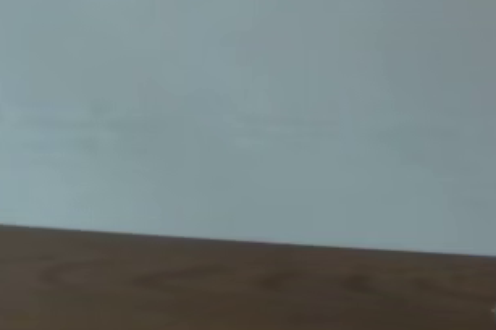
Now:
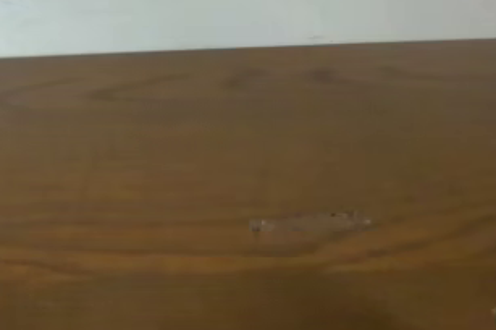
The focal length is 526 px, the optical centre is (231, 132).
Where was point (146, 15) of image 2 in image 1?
[195, 204]
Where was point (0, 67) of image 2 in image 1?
[55, 237]
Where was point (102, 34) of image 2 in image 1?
[152, 217]
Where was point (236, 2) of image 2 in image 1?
[280, 201]
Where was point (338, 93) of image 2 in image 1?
[373, 302]
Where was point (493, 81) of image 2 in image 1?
out of view
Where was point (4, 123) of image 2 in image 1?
[52, 299]
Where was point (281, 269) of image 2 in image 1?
out of view
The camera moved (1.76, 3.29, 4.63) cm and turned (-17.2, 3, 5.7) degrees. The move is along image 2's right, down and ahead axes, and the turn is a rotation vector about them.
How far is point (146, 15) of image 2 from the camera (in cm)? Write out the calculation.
In image 1: (195, 204)
Lens distortion: small
With the camera's turn undone = (195, 204) rotated by (17.2, -3, -5.7) degrees = (166, 50)
Disparity in y = 50 - 15 = 35 px
Pixels from centre = 50 - 132 = -82 px
Depth = (focal length · move down - pixels from centre · move ahead) / disparity = (526 · 3.29 - (-82) · 4.63) / 35 = (1730.54 - (-379.66)) / 35 = 2110.2 / 35 = 60.3 cm
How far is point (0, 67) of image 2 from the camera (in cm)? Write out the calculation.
In image 1: (55, 237)
Lens distortion: small
With the camera's turn undone = (55, 237) rotated by (17.2, -3, -5.7) degrees = (31, 97)
Disparity in x = 31 - 0 = 31 px
Pixels from centre = 31 - 231 = -200 px
Depth = (focal length · move right - pixels from centre · move ahead) / disparity = (526 · 1.76 - (-200) · 4.63) / 31 = (925.76 - (-926)) / 31 = 1851.76 / 31 = 59.7 cm
